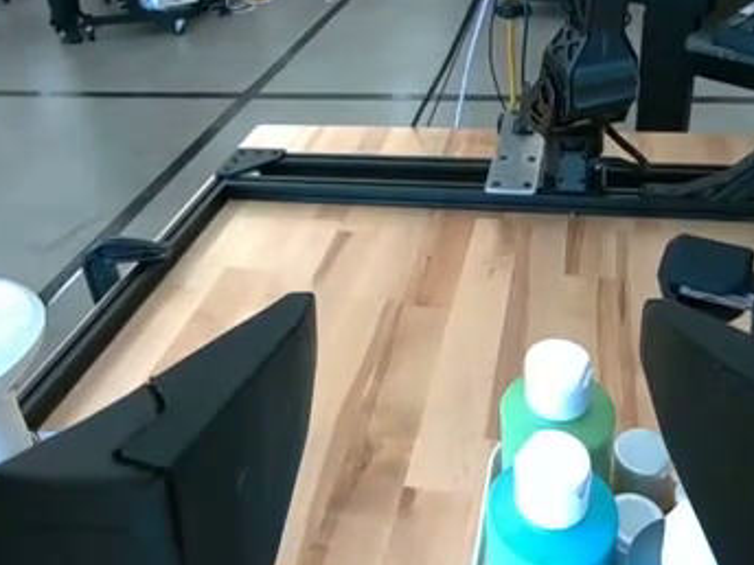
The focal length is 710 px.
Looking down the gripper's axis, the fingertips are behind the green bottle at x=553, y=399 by 5.8in.
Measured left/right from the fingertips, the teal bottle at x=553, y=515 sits 1.5in to the right.
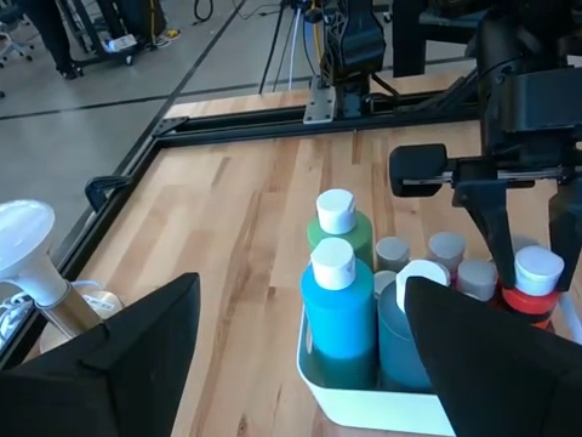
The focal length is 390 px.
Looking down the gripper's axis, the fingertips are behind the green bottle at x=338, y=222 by 6.6in.
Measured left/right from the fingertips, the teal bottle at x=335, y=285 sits 1.3in to the right.
